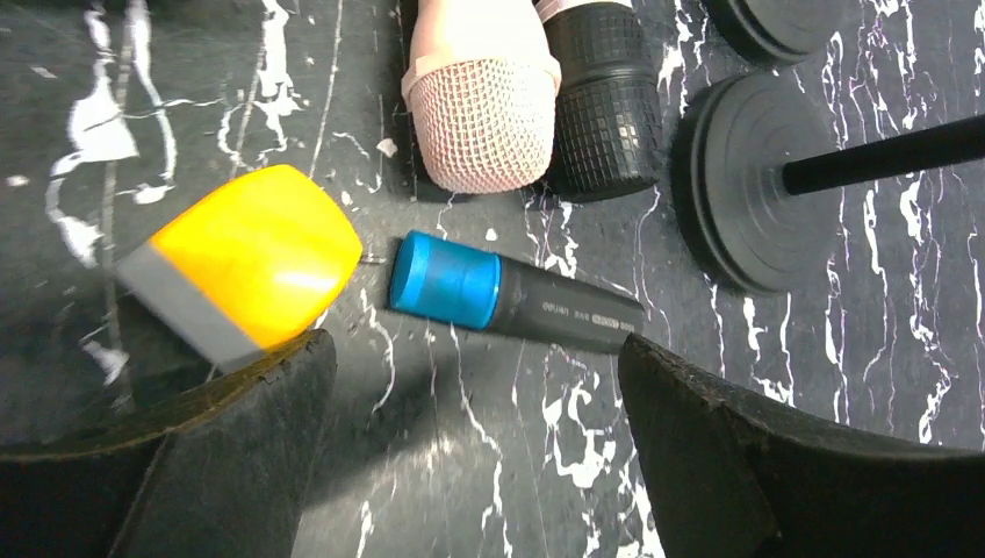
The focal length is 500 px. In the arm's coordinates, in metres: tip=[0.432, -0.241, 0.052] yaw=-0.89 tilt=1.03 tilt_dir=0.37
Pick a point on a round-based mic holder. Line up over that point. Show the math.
Round-based mic holder: at (761, 171)
Where the gripper would land: (435, 340)
Error right in the picture ≈ 0.151 m
Error up in the picture ≈ 0.076 m
Picture right, in the arm's axes = (cos(yaw), sin(yaw)) = (cos(-0.89), sin(-0.89)) = (0.629, -0.777)
Picture up, in the arm's axes = (-sin(yaw), cos(yaw)) = (0.777, 0.629)
Move = error right × picture right + error up × picture up = 0.151 × (0.629, -0.777) + 0.076 × (0.777, 0.629) = (0.154, -0.070) m
Target = tip + move = (0.432, -0.241) + (0.154, -0.070) = (0.586, -0.311) m
Distance to move = √(0.154² + (-0.070)²) = 0.169 m
Already lined up (within 0.02 m)? 0.169 ≥ 0.02, so no
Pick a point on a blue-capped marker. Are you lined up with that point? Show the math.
Blue-capped marker: at (460, 285)
Where the gripper would land: (435, 340)
Error right in the picture ≈ 0.001 m
Error up in the picture ≈ 0.019 m
Picture right, in the arm's axes = (cos(yaw), sin(yaw)) = (cos(-0.89), sin(-0.89)) = (0.629, -0.777)
Picture up, in the arm's axes = (-sin(yaw), cos(yaw)) = (0.777, 0.629)
Move = error right × picture right + error up × picture up = 0.001 × (0.629, -0.777) + 0.019 × (0.777, 0.629) = (0.015, 0.011) m
Target = tip + move = (0.432, -0.241) + (0.015, 0.011) = (0.447, -0.230) m
Distance to move = √(0.015² + 0.011²) = 0.019 m
Lined up (within 0.02 m)? 0.019 < 0.02, so yes
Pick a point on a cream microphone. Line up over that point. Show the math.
Cream microphone: at (480, 84)
Where the gripper would land: (435, 340)
Error right in the picture ≈ -0.005 m (as if seen from straight overhead; perspective puts the point's pixel right of the landing spot)
Error up in the picture ≈ 0.073 m
Picture right, in the arm's axes = (cos(yaw), sin(yaw)) = (cos(-0.89), sin(-0.89)) = (0.629, -0.777)
Picture up, in the arm's axes = (-sin(yaw), cos(yaw)) = (0.777, 0.629)
Move = error right × picture right + error up × picture up = -0.005 × (0.629, -0.777) + 0.073 × (0.777, 0.629) = (0.054, 0.050) m
Target = tip + move = (0.432, -0.241) + (0.054, 0.050) = (0.486, -0.191) m
Distance to move = √(0.054² + 0.050²) = 0.074 m
Already lined up (within 0.02 m)? 0.074 ≥ 0.02, so no
